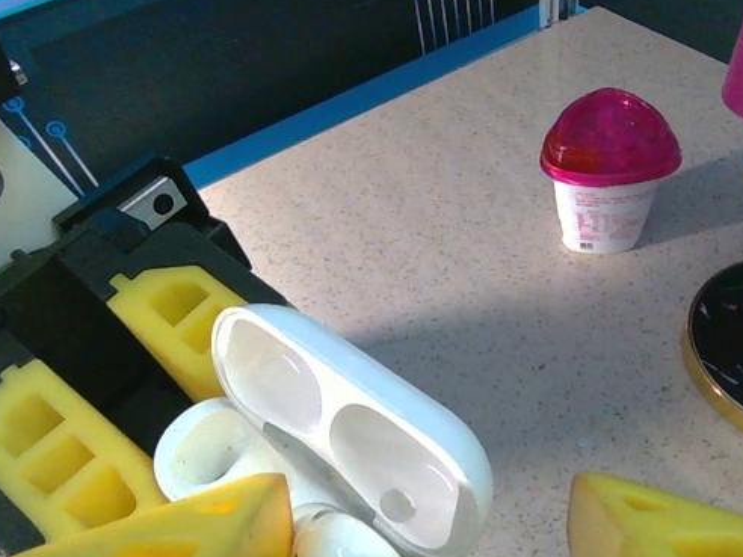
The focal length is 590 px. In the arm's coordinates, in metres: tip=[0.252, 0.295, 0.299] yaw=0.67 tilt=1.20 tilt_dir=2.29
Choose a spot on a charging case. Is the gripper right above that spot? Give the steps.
Charging case: at (346, 438)
Spot straight below the gripper: (429, 504)
Offset right in the image ≈ -0.013 m
Offset up in the image ≈ 0.011 m
Image right, in the arm's axes = (cos(yaw), sin(yaw)) = (cos(0.67), sin(0.67)) = (0.784, 0.621)
Image up, in the arm's axes = (-sin(yaw), cos(yaw)) = (-0.621, 0.784)
Move = offset right × image right + offset up × image up = -0.013 × (0.784, 0.621) + 0.011 × (-0.621, 0.784) = (-0.017, 0.001) m
New position = tip + move = (0.252, 0.295) + (-0.017, 0.001) = (0.235, 0.296) m
Distance to move = √((-0.017)² + 0.001²) = 0.017 m
Lined up (within 0.02 m)? 0.017 < 0.02, so yes
